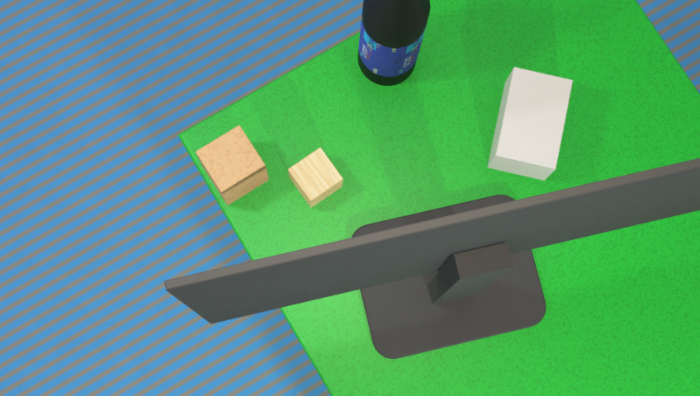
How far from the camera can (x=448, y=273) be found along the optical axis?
1137mm

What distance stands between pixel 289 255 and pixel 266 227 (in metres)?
0.500

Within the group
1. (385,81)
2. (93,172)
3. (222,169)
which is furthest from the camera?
(93,172)

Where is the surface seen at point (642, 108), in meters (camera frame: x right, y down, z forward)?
(0.378, -0.116, 1.398)

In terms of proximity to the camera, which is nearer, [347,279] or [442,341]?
[347,279]

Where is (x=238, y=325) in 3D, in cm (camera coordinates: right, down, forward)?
(-20.1, 22.9, 193.9)

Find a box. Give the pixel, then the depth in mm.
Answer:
[233,165], 1282 mm

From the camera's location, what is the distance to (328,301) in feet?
4.397

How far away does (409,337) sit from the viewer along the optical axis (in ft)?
4.345

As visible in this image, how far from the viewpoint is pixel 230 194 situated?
131.3 centimetres

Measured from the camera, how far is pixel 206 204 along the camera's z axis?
1980 millimetres

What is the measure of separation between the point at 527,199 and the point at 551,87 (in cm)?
48.5

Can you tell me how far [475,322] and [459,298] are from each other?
0.035m

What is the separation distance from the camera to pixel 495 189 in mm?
1373

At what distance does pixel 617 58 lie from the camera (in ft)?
4.625

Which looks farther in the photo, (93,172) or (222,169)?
(93,172)

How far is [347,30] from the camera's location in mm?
2050

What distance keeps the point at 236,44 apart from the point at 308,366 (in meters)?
0.616
